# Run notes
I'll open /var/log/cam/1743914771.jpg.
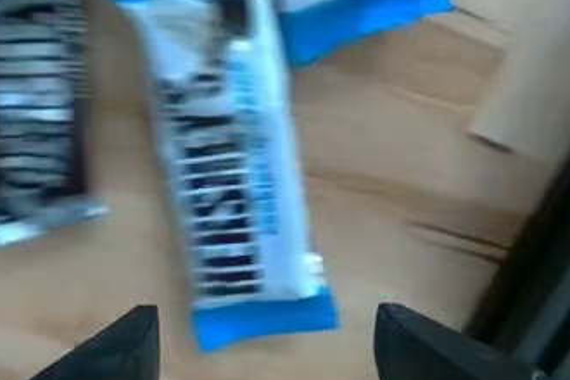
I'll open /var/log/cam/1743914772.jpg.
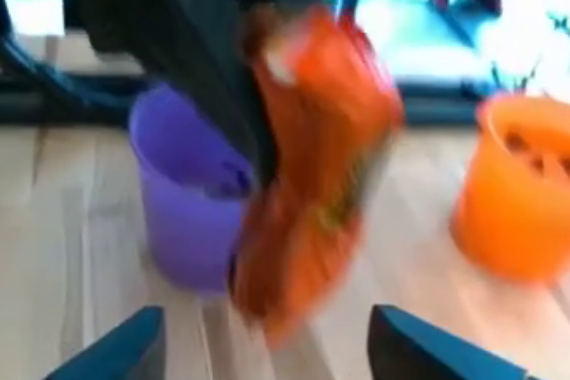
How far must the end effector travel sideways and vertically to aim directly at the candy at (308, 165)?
1 cm right and 3 cm up
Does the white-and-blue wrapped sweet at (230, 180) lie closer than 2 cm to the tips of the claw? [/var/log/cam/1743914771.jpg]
No
